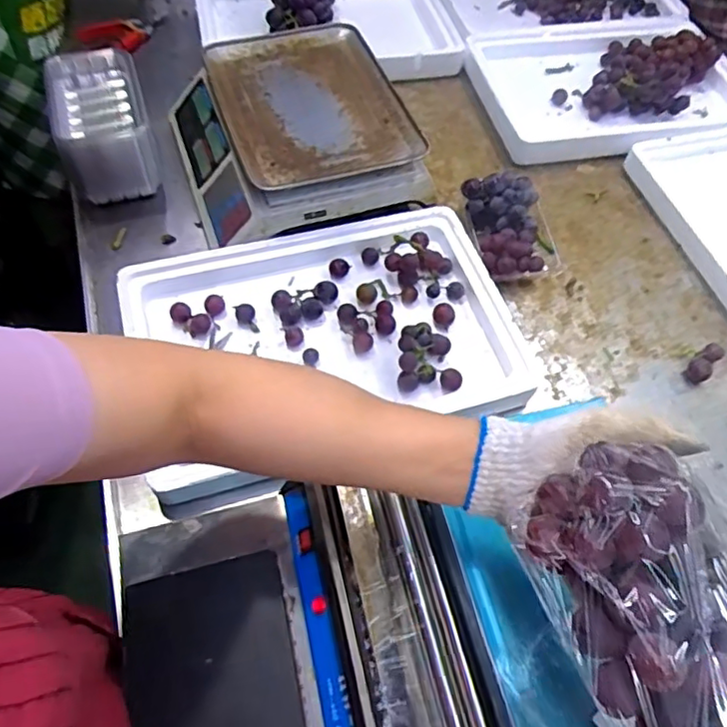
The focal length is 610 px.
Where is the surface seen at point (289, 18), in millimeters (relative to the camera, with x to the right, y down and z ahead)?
(-133, -618, 1090)

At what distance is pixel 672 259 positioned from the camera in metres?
0.89

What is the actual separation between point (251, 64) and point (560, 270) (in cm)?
57.6

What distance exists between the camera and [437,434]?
0.38 m

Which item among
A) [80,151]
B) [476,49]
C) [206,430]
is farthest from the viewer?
[476,49]

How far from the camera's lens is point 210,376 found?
1.223 ft

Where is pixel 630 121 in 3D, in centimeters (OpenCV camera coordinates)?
(46.3, -41.9, 105.4)

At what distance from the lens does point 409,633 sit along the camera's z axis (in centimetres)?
43.4

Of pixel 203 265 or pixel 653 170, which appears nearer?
pixel 203 265

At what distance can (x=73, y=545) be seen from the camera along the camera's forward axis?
139.5 cm

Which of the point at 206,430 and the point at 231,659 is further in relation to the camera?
the point at 231,659

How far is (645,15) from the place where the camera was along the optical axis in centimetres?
122.6

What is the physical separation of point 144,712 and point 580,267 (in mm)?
742

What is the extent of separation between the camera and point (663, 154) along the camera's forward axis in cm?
97.9

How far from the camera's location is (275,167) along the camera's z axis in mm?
811

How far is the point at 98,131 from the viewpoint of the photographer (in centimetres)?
82.2

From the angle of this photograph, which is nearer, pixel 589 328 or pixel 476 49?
pixel 589 328

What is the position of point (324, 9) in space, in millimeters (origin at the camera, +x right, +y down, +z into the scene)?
(-72, -644, 1108)

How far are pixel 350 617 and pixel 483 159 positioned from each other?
2.658ft

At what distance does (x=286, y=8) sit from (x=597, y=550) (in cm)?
109.6

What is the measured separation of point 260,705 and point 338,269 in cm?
52.9

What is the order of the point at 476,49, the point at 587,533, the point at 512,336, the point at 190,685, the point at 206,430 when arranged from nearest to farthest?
the point at 587,533
the point at 206,430
the point at 190,685
the point at 512,336
the point at 476,49

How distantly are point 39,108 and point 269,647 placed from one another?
112.2cm
